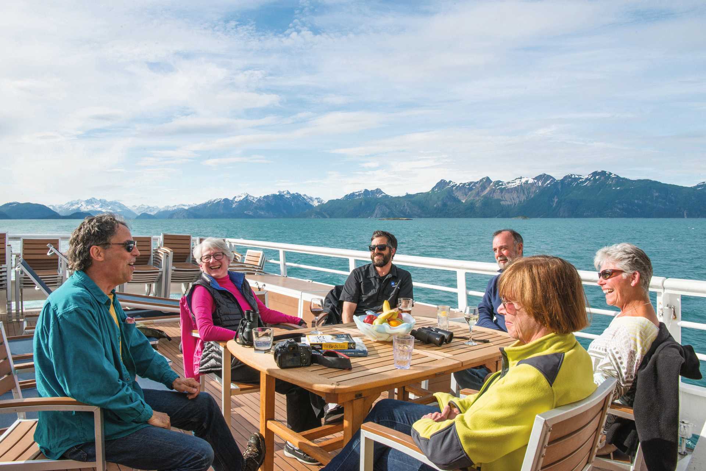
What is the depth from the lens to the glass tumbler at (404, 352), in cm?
195.7
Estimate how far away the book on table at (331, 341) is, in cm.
221.3
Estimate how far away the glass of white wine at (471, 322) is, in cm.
256.8
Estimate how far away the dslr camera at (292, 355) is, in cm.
199.8
